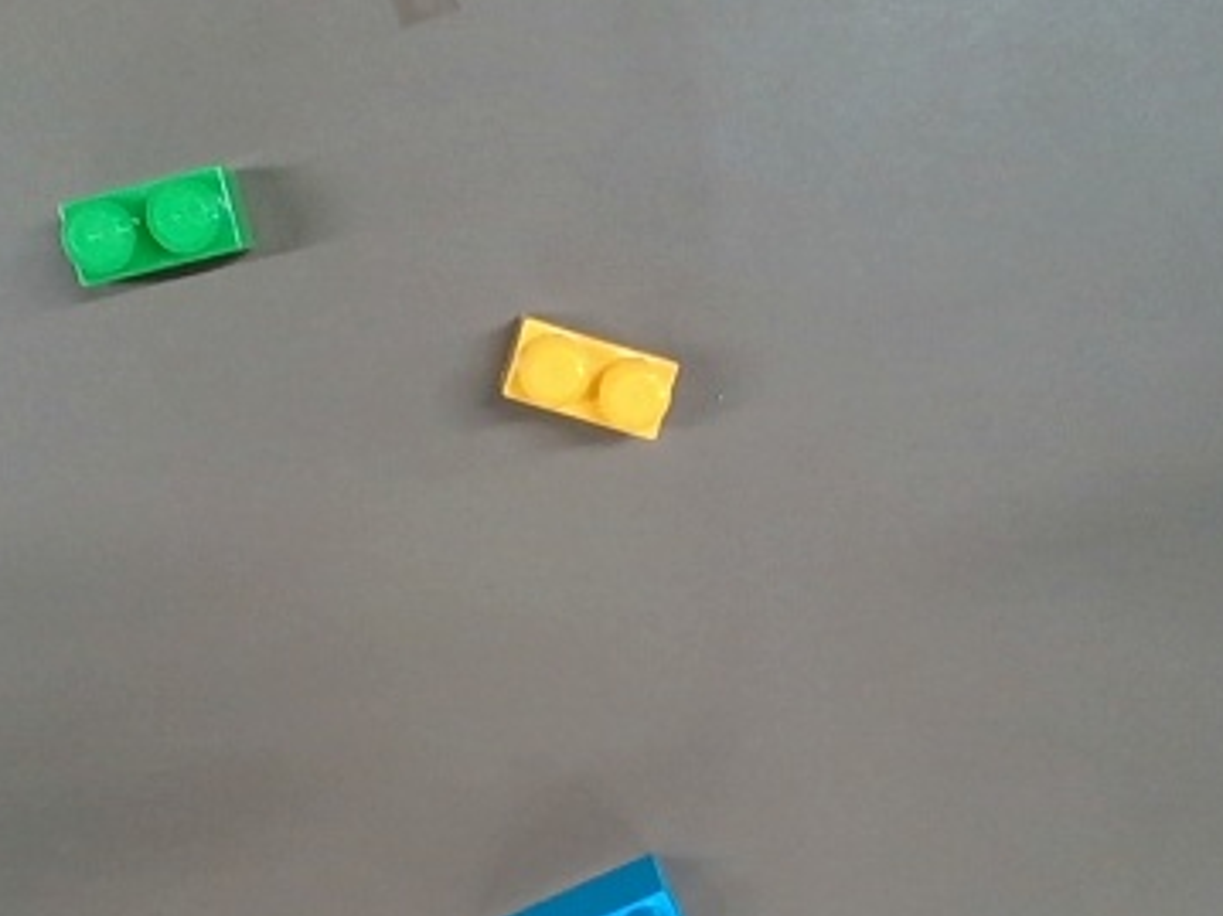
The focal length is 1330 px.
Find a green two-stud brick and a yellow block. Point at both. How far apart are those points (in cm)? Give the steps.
Green two-stud brick: at (168, 223), depth ≈ 47.0 cm
Yellow block: at (577, 376), depth ≈ 49.6 cm
Offset across the image ≈ 15.6 cm
Depth offset = 49.6 - 47.0 = 2.6 cm
Total distance = sqrt(offset across the image^2 + depth offset^2) = sqrt(15.6^2 + 2.6^2) = 15.8 cm
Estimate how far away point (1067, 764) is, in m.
0.59
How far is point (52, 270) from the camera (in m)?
0.52
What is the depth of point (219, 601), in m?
0.56
